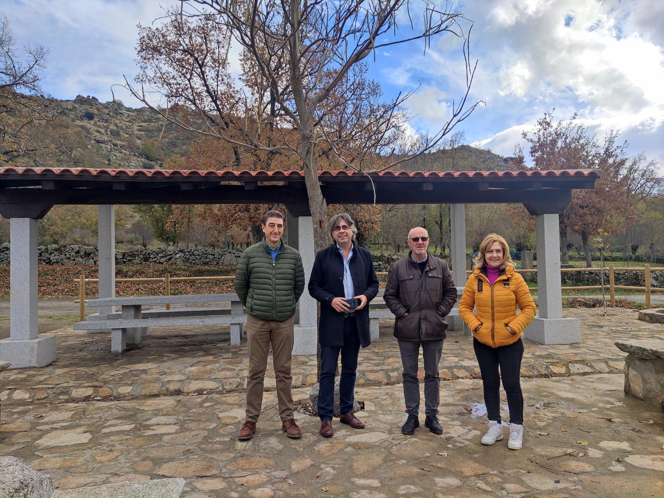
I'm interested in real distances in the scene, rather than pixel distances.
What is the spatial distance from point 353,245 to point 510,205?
809 inches

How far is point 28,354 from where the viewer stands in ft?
18.3

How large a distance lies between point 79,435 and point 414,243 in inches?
127

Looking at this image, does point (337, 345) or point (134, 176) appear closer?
point (337, 345)

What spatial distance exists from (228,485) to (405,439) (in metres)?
1.38

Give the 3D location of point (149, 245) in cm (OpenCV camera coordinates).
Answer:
(-1361, -26, 3089)

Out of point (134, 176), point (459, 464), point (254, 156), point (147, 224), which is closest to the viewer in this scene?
point (459, 464)

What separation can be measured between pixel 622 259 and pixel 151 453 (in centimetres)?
3803

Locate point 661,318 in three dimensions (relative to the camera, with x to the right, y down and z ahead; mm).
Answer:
(5471, 1160, 6875)

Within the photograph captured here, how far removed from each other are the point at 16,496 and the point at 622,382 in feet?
18.3

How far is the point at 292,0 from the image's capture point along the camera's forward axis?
3.81 metres

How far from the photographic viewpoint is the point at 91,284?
1688cm

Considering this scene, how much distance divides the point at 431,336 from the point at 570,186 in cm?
460

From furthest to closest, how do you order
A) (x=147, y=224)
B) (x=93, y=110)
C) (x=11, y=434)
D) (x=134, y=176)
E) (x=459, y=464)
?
(x=93, y=110)
(x=147, y=224)
(x=134, y=176)
(x=11, y=434)
(x=459, y=464)

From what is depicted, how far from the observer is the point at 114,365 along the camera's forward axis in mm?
5734

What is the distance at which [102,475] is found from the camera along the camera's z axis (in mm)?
2725

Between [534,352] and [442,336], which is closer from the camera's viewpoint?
[442,336]

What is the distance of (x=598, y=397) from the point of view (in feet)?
13.9

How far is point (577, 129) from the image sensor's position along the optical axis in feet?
68.9

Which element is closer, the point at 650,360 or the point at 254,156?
the point at 650,360

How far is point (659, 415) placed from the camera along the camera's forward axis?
3.75 meters

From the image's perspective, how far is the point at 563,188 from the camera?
255 inches

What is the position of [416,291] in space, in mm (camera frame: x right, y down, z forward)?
(670, 340, 3297)
